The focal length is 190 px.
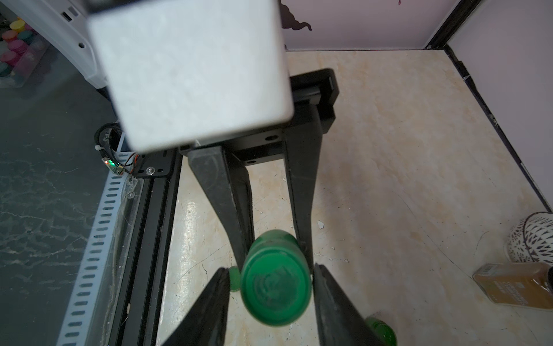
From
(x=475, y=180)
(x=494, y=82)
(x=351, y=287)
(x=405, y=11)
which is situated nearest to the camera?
(x=351, y=287)

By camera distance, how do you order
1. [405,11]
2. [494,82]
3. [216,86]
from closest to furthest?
[216,86]
[494,82]
[405,11]

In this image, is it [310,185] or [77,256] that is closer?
[310,185]

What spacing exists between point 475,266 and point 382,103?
34.2 cm

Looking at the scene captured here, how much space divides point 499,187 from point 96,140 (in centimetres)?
81.2

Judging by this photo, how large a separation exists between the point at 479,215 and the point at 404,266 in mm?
189

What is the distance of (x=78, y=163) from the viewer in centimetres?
37.7

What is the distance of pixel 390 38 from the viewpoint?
1.961ft

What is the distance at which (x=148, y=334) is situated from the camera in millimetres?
276

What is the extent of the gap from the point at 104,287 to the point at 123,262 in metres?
0.036

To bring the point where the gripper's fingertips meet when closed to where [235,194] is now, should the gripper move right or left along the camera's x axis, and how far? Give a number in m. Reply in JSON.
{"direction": "left", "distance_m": 0.019}

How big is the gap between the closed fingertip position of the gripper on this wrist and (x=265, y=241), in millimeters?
16

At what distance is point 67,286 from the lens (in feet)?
0.963

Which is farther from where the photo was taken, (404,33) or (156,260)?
(404,33)

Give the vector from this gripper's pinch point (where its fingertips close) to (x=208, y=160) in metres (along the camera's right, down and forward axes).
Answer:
(-0.031, -0.053, 0.002)

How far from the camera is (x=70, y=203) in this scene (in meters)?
0.344

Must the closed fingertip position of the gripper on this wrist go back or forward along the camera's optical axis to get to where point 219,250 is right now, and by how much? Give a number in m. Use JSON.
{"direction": "forward", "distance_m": 0.230}

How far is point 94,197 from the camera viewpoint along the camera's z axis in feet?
1.153

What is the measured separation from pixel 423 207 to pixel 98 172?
0.624m

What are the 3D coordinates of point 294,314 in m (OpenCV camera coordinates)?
(0.011, 0.061, 0.086)

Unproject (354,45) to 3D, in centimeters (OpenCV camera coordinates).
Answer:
(27.0, -35.6, 61.3)

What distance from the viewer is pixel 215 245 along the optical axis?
32.8 cm

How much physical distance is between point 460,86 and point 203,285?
0.732 meters

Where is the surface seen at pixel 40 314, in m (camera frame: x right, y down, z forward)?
(-0.328, 0.198, 0.278)

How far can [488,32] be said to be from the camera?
1.611 feet

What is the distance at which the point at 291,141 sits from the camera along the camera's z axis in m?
0.095
